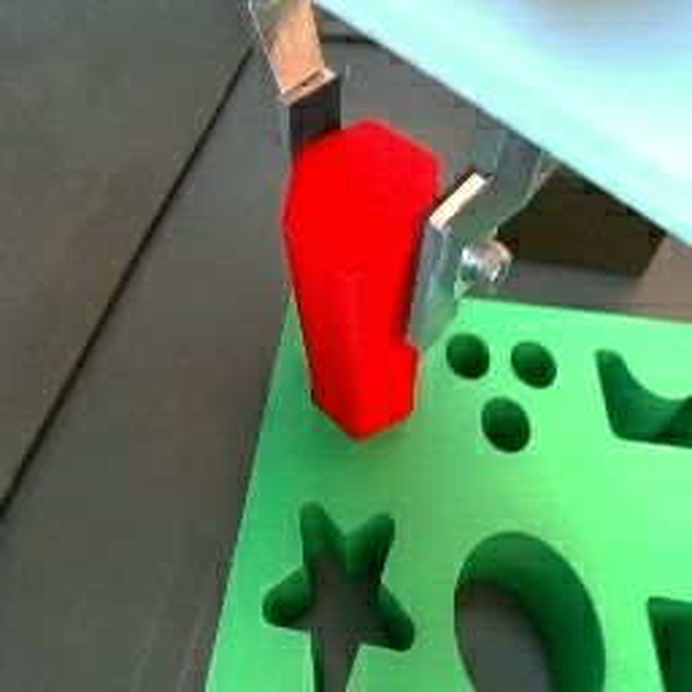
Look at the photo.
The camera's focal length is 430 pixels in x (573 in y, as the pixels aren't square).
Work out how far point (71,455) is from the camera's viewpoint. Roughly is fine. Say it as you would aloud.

Ten inches.

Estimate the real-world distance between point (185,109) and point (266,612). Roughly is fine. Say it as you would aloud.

Fourteen inches.

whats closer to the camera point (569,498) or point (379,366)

Point (379,366).

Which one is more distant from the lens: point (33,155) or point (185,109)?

Point (185,109).

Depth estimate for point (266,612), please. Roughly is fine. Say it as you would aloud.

Six inches.

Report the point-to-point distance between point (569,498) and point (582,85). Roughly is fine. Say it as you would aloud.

Six inches.

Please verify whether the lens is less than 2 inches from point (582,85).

No.

